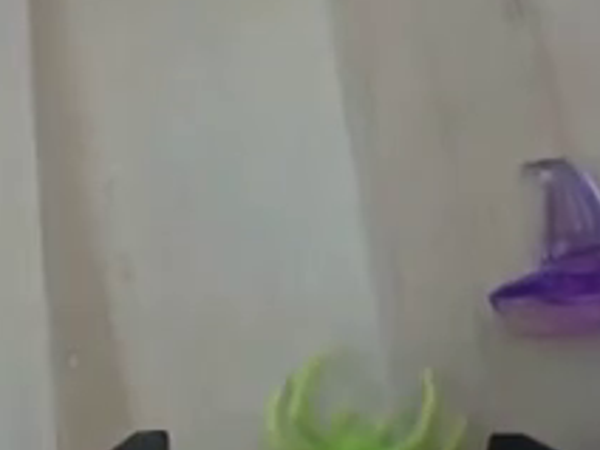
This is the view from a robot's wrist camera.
From the lens, the surface at (29,94) is about fourteen centimetres away.
The depth of the surface at (442,386) is twelve centimetres.
The camera is separated from the surface at (332,366) by twelve centimetres.
The distance from the camera to the surface at (578,358) is eleven centimetres.
As the crow flies, the surface at (58,352) to the surface at (547,275) is seven centimetres.
The segment joining the surface at (29,94) and the surface at (236,148) has a length of three centimetres.
The camera is separated from the surface at (547,275) by twelve centimetres.
The distance between the lens and the surface at (236,148) is thirteen centimetres.
